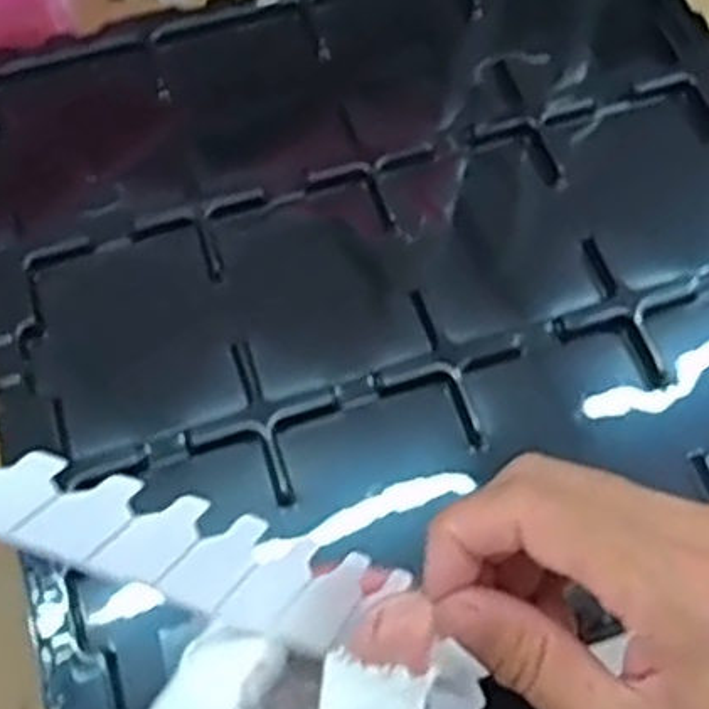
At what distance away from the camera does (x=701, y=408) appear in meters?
0.45

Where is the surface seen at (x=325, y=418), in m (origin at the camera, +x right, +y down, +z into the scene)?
(-0.012, 0.026, 0.449)

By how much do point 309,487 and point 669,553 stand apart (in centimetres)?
18.5

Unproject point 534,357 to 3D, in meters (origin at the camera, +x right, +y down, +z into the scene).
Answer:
(0.077, 0.001, 0.462)

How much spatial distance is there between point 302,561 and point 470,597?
56mm

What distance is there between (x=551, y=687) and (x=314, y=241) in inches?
9.38

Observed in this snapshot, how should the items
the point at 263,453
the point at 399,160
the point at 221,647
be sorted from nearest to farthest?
the point at 221,647, the point at 263,453, the point at 399,160

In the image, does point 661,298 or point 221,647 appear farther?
point 661,298

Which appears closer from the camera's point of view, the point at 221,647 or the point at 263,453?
the point at 221,647

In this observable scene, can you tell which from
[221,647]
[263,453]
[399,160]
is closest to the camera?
[221,647]

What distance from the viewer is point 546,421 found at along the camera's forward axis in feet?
1.49

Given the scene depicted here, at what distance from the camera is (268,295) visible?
0.47 m

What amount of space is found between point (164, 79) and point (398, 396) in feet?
0.64

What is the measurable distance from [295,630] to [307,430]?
0.16 metres

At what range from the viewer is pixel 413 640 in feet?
0.91

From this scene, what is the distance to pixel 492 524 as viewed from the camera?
294 millimetres

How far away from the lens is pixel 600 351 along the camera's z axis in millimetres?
464

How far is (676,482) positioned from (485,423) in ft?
0.26

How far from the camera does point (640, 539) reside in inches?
11.20

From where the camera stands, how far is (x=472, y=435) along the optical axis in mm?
448

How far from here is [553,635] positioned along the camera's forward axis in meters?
0.30

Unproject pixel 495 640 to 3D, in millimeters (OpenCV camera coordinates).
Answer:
(39, 78, 306)
